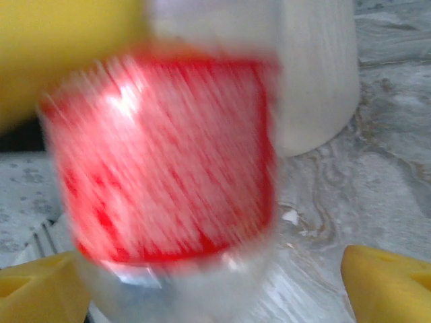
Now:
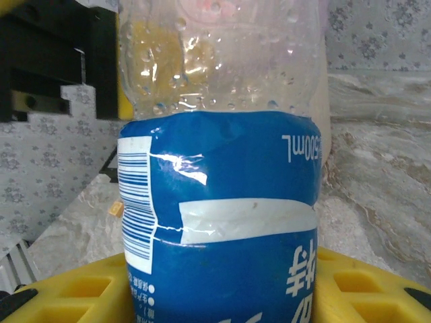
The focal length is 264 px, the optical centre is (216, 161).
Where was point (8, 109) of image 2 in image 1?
moved
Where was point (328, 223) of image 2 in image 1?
[364, 183]
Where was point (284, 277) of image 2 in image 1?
moved
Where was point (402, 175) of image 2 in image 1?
out of view
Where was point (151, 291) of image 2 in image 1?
moved
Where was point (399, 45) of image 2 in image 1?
out of view
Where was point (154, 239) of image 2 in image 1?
moved
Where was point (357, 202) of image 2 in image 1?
[399, 157]
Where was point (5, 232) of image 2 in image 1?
[30, 212]
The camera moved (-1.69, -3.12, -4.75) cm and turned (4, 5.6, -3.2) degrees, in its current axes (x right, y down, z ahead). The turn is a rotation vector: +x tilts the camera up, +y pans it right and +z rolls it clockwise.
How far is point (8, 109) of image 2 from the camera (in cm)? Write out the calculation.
Match in image 1: it moved, so can't triangulate
Depth by eye ≈ 10.6 cm
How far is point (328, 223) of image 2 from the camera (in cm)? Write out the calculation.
Match in image 1: (364, 183)
Lens distortion: small
With the camera's turn undone = (364, 183) rotated by (-4, -5.6, 3.2) degrees = (331, 207)
Shift in y = 207 - 223 = -16 px
Pixels from centre = 207 - 161 = 46 px
Depth = (focal length · move down - pixels from centre · move ahead) / shift = (264 · (-3.12) - 46 · (-4.75)) / (-16) = (-823.68 - (-218.5)) / (-16) = -605.18 / (-16) = 37.8 cm
